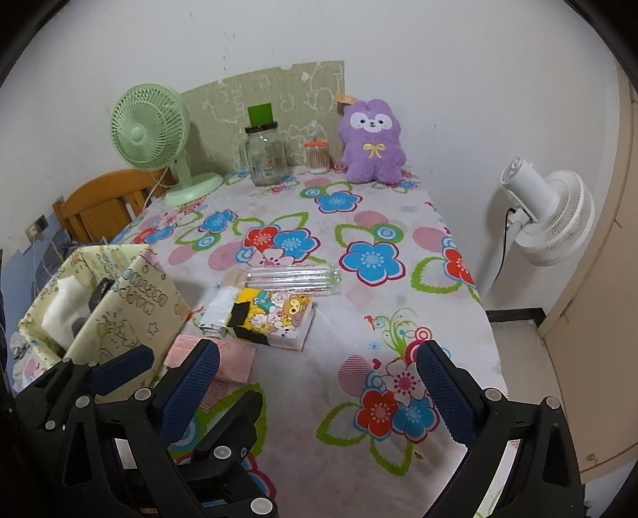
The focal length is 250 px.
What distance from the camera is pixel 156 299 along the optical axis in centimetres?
19.7

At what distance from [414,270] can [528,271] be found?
2.934ft

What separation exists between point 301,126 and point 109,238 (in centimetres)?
97.8

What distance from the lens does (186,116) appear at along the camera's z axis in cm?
37.6

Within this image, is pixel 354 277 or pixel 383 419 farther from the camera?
pixel 354 277

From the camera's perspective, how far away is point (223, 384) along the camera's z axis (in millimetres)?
191

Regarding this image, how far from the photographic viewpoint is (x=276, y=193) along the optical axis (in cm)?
48.3

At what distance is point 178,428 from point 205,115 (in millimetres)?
730

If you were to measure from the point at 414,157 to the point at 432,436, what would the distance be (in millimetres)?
625

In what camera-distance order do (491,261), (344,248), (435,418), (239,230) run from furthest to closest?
(491,261) > (239,230) > (344,248) > (435,418)

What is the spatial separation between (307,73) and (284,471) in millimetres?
701

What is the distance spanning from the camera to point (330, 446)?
147mm

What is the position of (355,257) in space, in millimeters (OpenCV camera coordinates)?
(48, -20, 306)

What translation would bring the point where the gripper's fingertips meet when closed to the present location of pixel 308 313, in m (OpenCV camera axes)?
(-0.009, 0.000, 0.093)

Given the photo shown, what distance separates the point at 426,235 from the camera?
0.33 metres

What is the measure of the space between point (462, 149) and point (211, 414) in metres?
0.75

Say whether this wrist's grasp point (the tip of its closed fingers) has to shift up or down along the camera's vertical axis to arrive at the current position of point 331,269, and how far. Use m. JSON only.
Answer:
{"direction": "up", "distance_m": 0.040}

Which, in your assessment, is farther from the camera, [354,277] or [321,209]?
[321,209]

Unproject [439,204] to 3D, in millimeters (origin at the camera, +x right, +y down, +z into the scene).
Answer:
(358, -201, 638)

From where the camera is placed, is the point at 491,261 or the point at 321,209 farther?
the point at 491,261

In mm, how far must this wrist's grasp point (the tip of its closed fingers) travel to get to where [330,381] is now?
80

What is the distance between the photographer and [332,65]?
0.43 m

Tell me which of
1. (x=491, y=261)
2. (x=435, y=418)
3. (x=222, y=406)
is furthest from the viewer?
(x=491, y=261)

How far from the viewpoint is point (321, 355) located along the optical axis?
20.8 centimetres

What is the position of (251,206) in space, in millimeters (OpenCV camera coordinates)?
(-126, -127, 448)

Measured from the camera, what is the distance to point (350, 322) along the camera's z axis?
232 millimetres

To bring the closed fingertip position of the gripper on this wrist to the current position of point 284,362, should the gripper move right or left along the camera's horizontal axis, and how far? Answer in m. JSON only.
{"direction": "left", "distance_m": 0.030}
